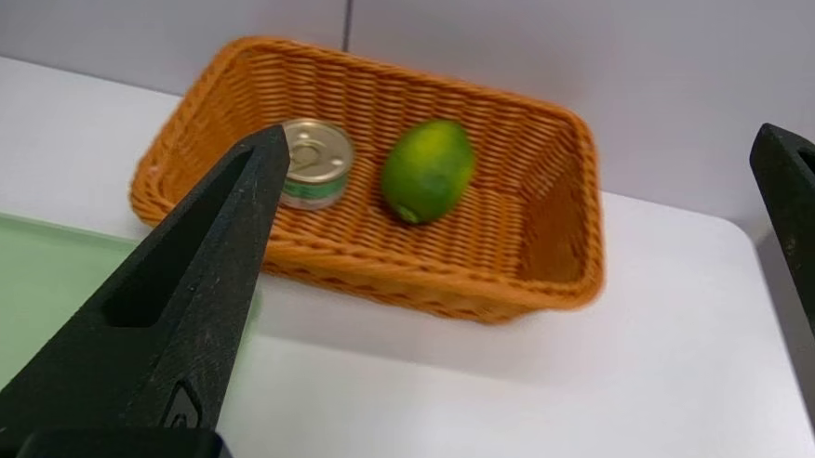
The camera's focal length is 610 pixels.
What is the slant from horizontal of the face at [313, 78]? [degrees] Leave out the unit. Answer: 78
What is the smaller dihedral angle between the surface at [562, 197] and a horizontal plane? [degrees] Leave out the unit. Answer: 76
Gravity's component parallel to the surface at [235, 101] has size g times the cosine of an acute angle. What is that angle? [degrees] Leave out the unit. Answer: 15
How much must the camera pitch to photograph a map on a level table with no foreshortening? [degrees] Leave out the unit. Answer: 40
